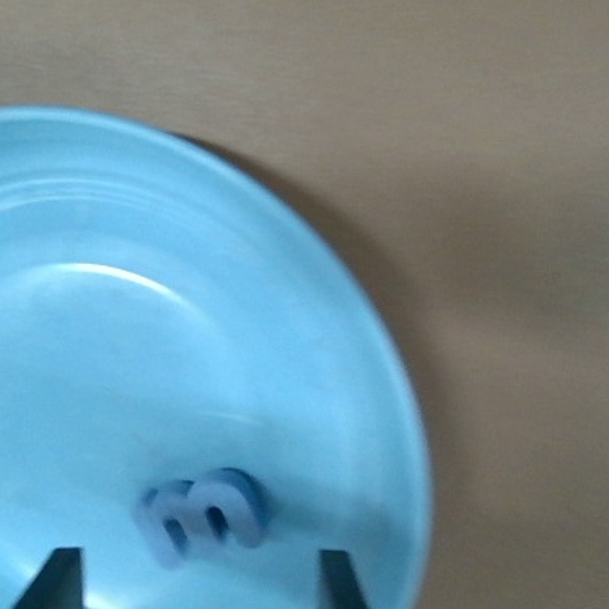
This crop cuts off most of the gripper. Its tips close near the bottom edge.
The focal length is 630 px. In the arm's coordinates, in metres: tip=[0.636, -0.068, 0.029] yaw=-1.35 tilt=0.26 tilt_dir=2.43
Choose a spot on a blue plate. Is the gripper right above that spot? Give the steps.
Blue plate: pixel (43, 315)
Going straight down, the gripper lands at: (222, 549)
Error right in the picture ≈ -0.052 m
Error up in the picture ≈ 0.071 m
Picture right, in the arm's axes = (cos(yaw), sin(yaw)) = (cos(-1.35), sin(-1.35)) = (0.219, -0.976)
Picture up, in the arm's axes = (-sin(yaw), cos(yaw)) = (0.976, 0.219)
Move = error right × picture right + error up × picture up = -0.052 × (0.219, -0.976) + 0.071 × (0.976, 0.219) = (0.058, 0.066) m
Goal = tip + move = (0.636, -0.068) + (0.058, 0.066) = (0.694, -0.002) m
Length of the move = √(0.058² + 0.066²) = 0.088 m
Lined up (within 0.02 m)? 0.088 ≥ 0.02, so no
